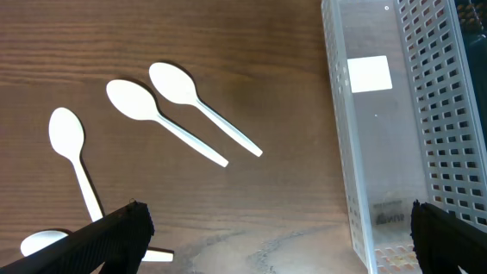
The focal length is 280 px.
> Measure how far the white plastic spoon at <29, 243> sits above or below the gripper's centerline in the wrist view. (Unit: millimeters)
down by 189 mm
> Sideways move to line up with the white plastic spoon at <29, 243>, please. (Unit: millimeters)
left by 277 mm
> If we only count the gripper's forward direction, how far is the white plastic spoon at <29, 243> from the fingertips in millimeters?
146 mm
